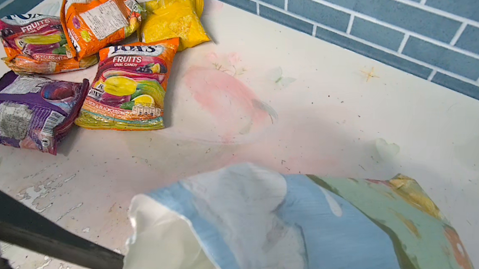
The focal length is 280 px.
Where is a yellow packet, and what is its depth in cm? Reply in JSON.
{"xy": [174, 13], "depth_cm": 49.3}
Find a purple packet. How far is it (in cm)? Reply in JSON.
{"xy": [25, 116], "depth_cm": 39.6}
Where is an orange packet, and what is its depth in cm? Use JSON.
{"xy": [98, 20], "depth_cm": 45.8}
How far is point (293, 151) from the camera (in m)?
0.41
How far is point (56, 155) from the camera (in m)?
0.41
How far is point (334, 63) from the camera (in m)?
0.48
